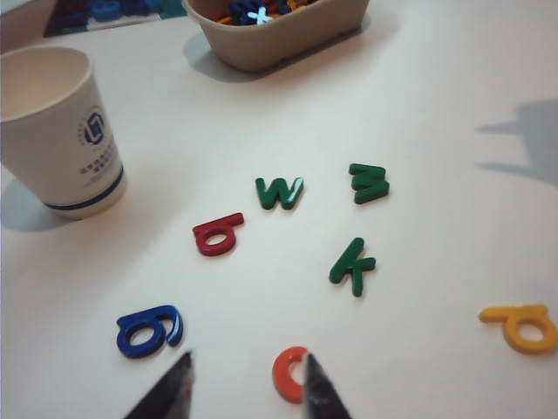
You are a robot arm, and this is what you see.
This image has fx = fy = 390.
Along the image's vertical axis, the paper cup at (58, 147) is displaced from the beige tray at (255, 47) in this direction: down.
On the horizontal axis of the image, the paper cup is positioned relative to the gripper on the left.
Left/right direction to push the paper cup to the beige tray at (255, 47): right.
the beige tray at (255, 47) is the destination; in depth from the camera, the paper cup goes farther
